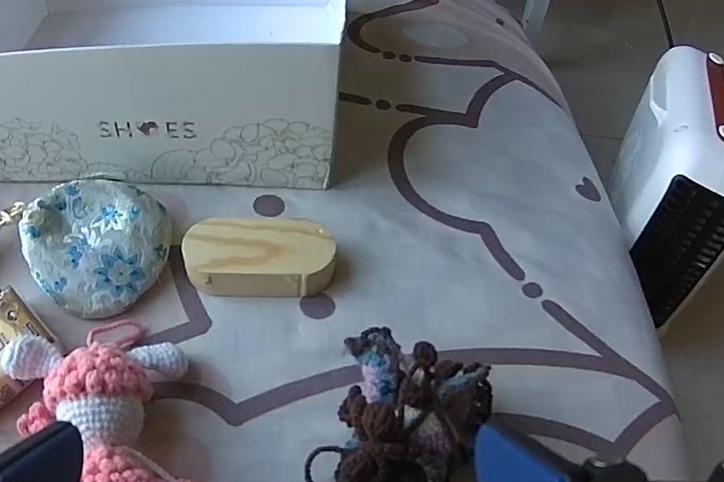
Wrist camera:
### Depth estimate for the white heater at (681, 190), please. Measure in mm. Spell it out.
Three hundred eighty-five millimetres

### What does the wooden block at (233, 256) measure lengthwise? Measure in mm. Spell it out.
Eighty-nine millimetres

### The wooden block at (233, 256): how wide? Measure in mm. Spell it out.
Forty-eight millimetres

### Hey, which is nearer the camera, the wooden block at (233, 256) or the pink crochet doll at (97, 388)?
The pink crochet doll

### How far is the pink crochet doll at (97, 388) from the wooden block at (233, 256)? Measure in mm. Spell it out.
One hundred eighteen millimetres

